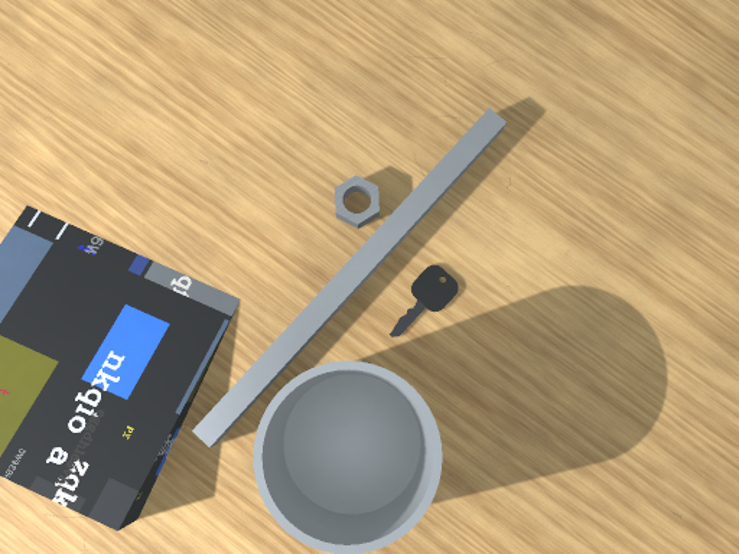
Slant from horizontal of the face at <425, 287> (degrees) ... 0
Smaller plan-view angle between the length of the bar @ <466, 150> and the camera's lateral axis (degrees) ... 48
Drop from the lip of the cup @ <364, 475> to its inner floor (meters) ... 0.076
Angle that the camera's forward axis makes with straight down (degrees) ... 8
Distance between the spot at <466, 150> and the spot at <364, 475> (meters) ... 0.197
